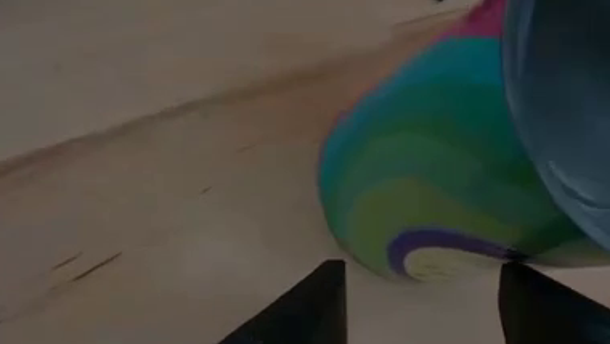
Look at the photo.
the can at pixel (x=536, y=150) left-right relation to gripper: Right
